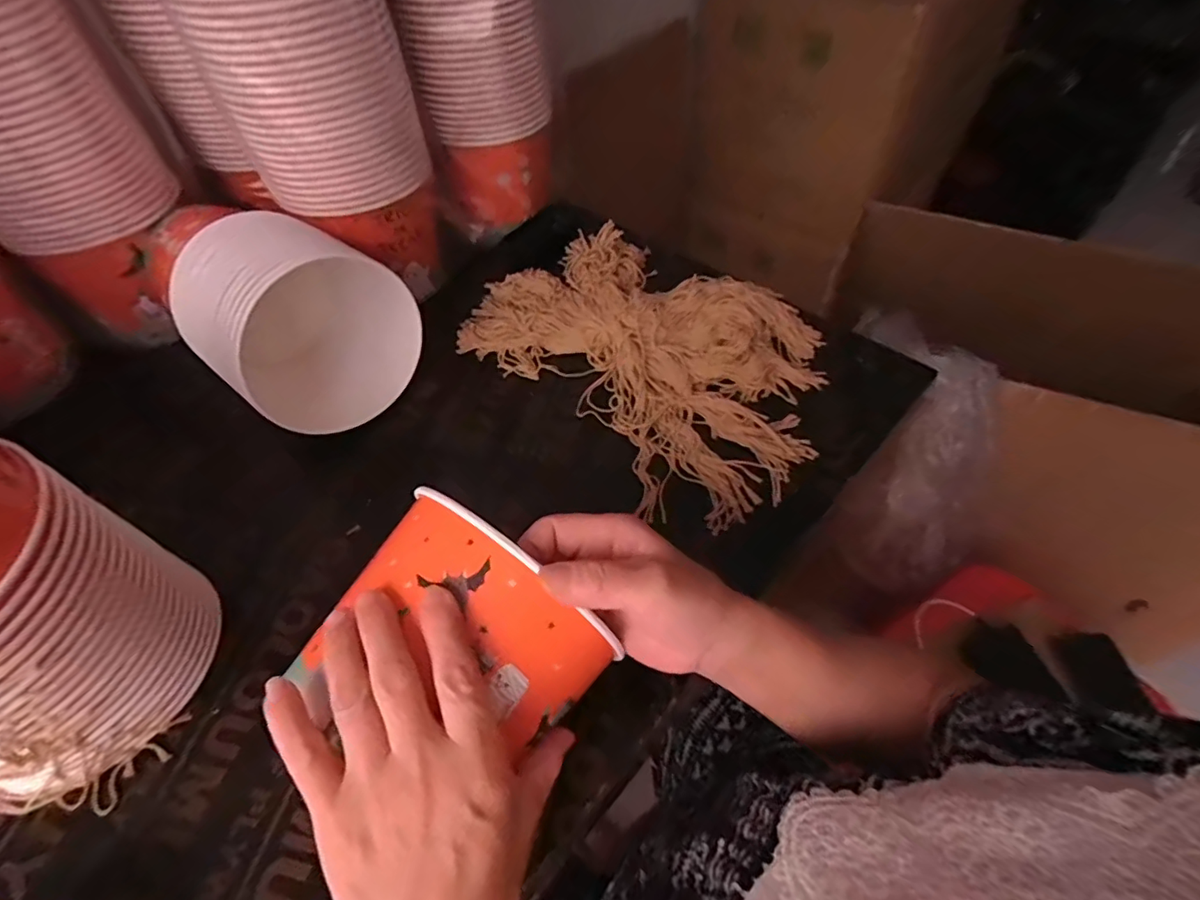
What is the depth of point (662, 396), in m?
0.545
